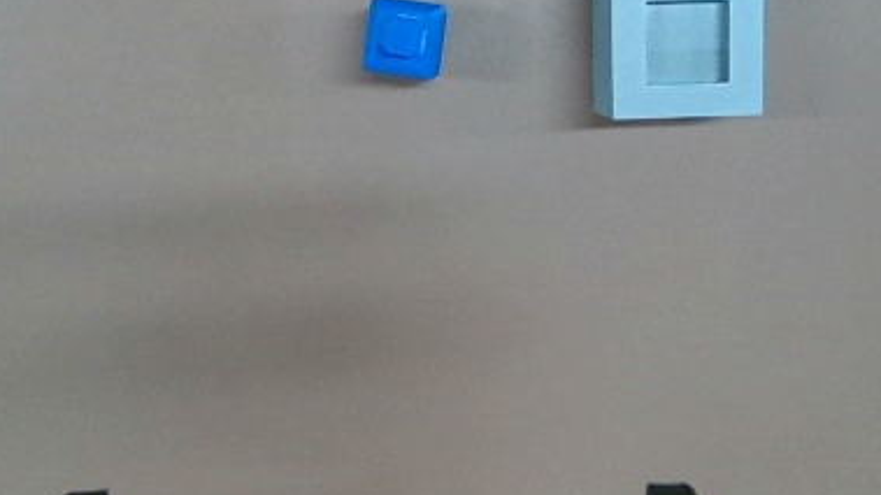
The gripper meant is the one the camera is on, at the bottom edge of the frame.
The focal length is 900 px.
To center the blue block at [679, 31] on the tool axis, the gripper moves 15.0 cm right and 8.9 cm up.
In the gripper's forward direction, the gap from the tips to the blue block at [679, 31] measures 40.3 cm.
